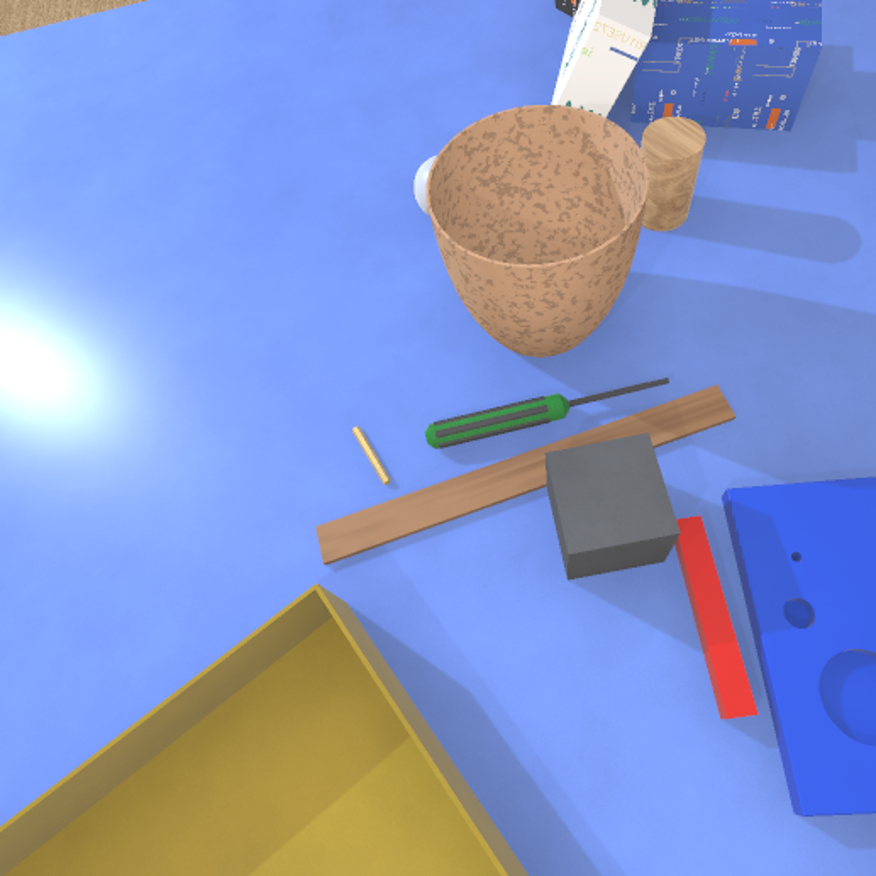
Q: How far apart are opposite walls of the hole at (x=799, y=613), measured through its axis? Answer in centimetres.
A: 1.1
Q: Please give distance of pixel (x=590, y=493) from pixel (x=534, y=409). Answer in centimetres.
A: 6.2
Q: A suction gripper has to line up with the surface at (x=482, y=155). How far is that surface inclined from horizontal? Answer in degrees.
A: 88
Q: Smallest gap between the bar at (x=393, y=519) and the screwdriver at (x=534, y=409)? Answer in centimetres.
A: 0.8
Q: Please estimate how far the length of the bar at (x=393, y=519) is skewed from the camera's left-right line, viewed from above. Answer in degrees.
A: 17
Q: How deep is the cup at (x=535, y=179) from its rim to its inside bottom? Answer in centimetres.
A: 8.2
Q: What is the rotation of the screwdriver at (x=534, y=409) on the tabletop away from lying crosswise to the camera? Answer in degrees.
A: 10
